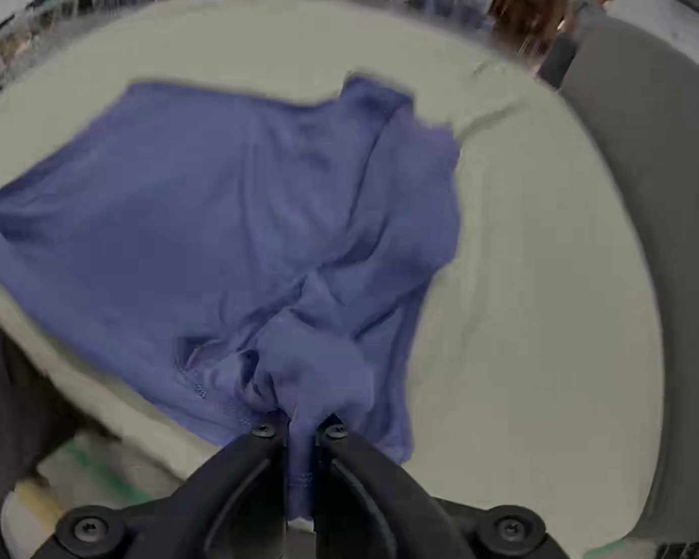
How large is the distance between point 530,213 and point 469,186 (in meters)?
0.10

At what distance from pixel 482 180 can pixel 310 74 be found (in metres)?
0.30

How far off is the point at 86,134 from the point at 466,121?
1.873 ft

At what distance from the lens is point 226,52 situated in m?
0.38

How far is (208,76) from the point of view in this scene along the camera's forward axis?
335 millimetres

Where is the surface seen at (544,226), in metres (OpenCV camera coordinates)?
(0.256, -0.069, 0.318)

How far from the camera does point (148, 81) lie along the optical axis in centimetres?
31.2

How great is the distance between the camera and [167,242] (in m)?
0.24

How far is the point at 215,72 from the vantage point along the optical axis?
342 mm

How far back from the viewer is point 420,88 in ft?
1.36

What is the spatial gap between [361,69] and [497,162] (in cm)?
27.0

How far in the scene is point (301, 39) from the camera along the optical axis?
451mm

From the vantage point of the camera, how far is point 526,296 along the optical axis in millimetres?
266

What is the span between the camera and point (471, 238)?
27.6cm

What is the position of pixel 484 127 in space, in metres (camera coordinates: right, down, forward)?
(0.228, -0.243, 0.398)

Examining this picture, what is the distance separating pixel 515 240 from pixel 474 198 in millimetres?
65

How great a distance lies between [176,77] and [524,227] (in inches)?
21.48

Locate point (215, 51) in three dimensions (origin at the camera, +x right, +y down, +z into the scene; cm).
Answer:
(-22.8, -43.8, 38.4)
